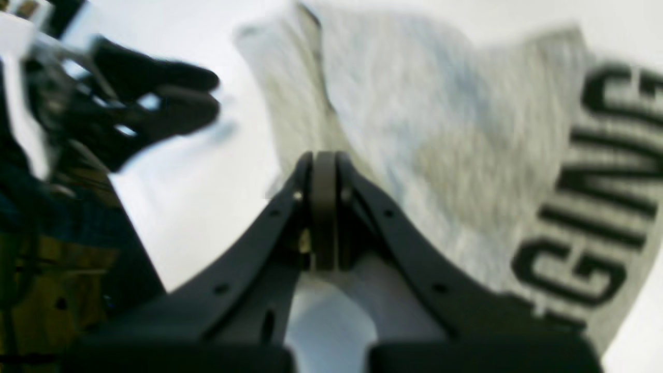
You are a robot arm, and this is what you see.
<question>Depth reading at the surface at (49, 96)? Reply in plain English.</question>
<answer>The photo places the surface at (49, 96) at a depth of 205 mm.</answer>
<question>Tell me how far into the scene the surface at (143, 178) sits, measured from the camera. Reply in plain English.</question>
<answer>Judging by eye, the surface at (143, 178) is 329 mm from the camera.</answer>
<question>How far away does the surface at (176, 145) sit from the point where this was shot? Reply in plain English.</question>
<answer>The surface at (176, 145) appears at a camera distance of 317 mm.</answer>
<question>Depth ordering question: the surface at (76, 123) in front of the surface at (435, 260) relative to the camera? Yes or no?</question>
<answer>no</answer>
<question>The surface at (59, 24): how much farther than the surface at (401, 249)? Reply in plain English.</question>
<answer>The front-to-back separation from the surface at (401, 249) back to the surface at (59, 24) is 519 mm.</answer>
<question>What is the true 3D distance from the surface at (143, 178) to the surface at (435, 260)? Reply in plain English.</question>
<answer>The direct distance between the surface at (143, 178) and the surface at (435, 260) works out to 359 mm.</answer>
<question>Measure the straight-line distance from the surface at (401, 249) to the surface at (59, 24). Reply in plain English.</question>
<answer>Measured in 3D, the distance from the surface at (401, 249) to the surface at (59, 24) is 866 mm.</answer>
